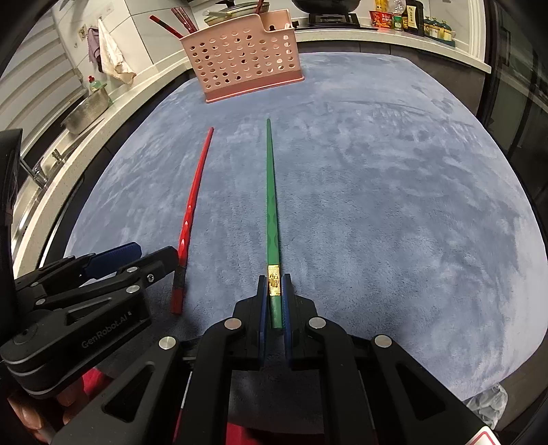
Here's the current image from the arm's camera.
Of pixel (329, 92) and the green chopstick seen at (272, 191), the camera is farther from pixel (329, 92).
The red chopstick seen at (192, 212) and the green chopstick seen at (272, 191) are 8 cm apart.
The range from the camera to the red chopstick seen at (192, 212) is 19 cm.
